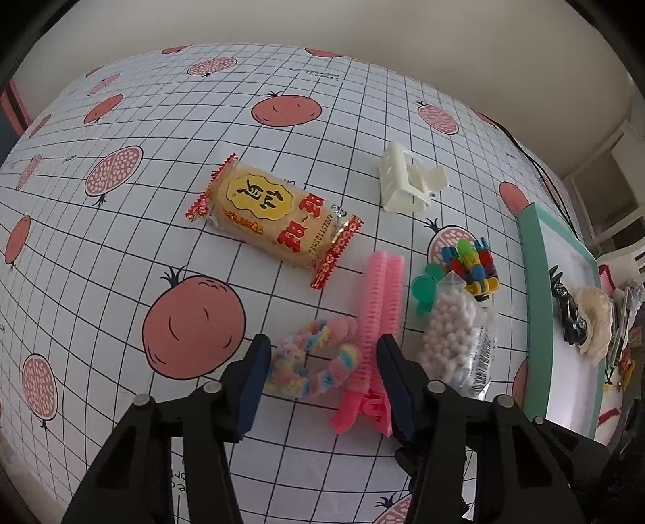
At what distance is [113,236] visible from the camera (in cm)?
13.8

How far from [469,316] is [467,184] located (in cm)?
18.1

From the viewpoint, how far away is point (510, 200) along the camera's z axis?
0.746 ft

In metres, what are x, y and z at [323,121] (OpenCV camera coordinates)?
(0.002, -0.151, 0.206)

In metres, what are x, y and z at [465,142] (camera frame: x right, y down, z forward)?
(0.186, -0.175, 0.246)

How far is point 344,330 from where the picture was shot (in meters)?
0.122

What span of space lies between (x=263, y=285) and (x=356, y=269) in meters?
0.061

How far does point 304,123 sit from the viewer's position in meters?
0.201

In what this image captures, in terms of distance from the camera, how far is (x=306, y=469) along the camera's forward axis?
0.116 metres

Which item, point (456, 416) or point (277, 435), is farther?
point (277, 435)

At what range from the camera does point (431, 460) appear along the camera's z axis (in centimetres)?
4.7

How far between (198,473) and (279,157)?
0.203 metres

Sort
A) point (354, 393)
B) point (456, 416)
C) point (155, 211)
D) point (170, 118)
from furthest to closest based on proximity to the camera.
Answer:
point (170, 118) → point (155, 211) → point (354, 393) → point (456, 416)

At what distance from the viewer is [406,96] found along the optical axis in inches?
10.11

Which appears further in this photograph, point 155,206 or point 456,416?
point 155,206

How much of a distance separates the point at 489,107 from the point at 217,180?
54.0 centimetres

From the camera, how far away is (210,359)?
12.9 centimetres
